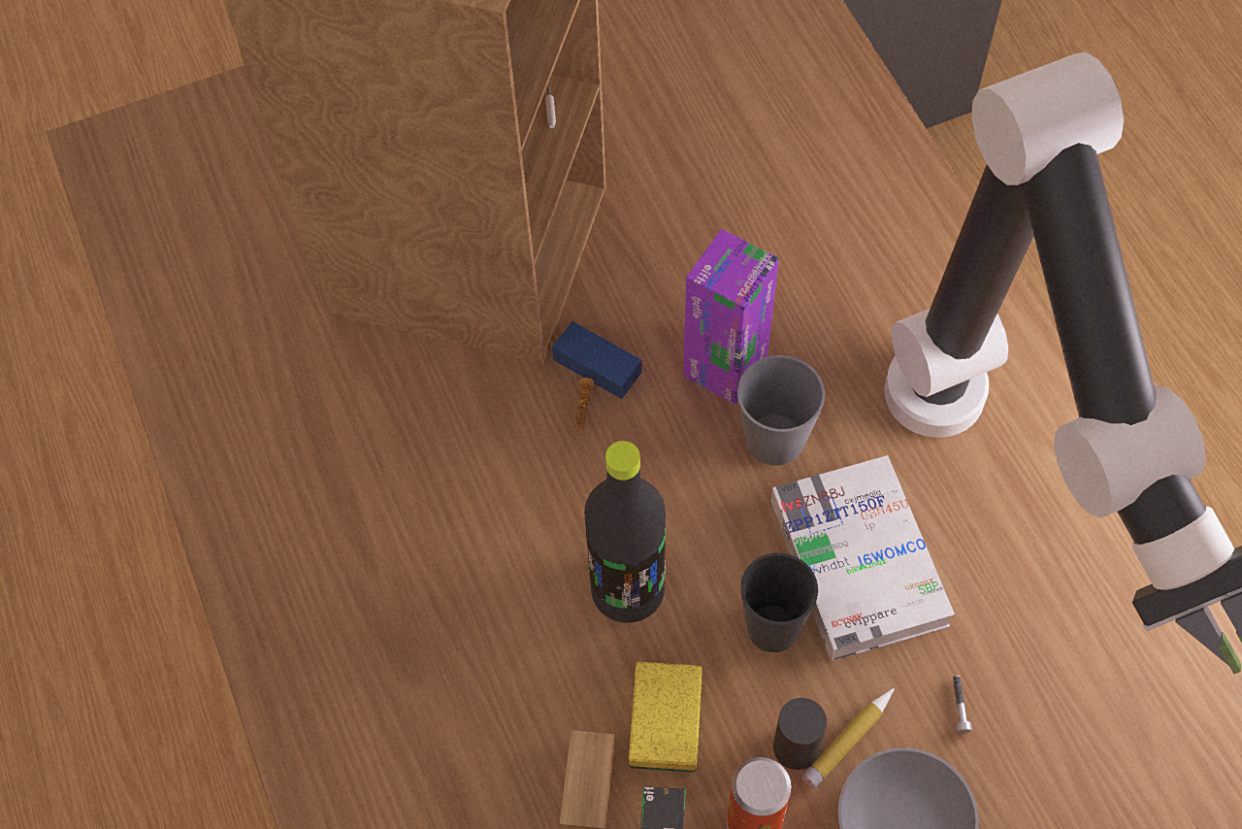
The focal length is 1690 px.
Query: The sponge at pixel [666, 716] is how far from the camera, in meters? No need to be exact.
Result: 1.6
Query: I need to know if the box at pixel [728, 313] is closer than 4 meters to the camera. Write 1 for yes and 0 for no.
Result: 1
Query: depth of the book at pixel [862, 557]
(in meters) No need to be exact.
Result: 1.7
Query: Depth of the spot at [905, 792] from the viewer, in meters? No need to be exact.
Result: 1.6
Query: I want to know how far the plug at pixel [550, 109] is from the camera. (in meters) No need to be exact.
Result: 1.8
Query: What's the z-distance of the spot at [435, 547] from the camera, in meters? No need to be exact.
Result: 1.8
